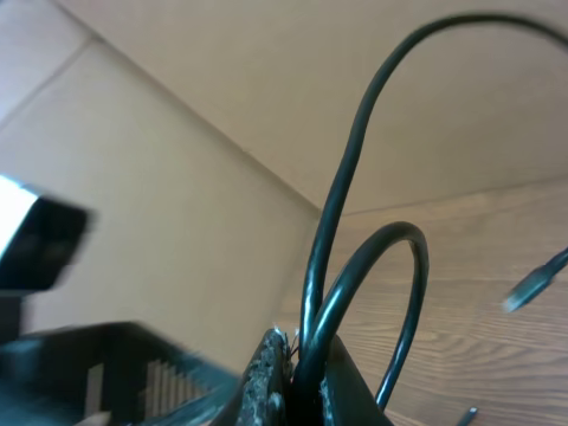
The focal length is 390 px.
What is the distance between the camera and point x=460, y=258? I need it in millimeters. 594 millimeters
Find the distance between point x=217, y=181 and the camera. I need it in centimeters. 92.7 centimeters
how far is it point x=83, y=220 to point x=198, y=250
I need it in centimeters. 71.1 centimeters
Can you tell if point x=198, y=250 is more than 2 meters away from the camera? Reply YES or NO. NO
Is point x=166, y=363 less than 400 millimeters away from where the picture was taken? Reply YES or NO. YES
